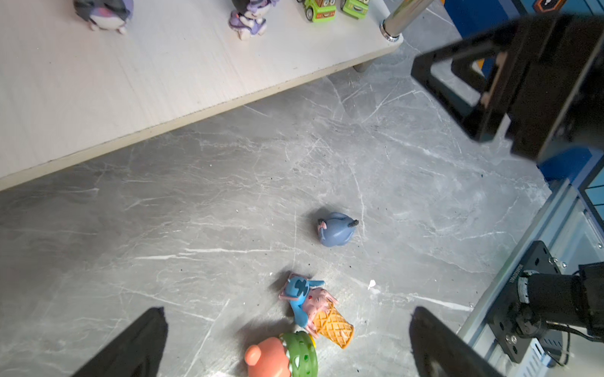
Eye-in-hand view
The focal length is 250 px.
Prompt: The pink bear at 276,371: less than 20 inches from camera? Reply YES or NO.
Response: YES

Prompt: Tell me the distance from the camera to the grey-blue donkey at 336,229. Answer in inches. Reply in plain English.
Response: Estimated at 10.7 inches.

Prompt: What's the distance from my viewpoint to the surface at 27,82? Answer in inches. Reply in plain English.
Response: It's 6.2 inches away.

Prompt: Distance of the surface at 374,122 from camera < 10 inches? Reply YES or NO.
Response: NO

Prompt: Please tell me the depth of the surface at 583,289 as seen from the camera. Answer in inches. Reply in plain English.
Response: The surface at 583,289 sits about 13.6 inches away.

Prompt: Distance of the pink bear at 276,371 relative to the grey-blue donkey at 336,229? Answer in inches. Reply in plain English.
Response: Around 5.1 inches.

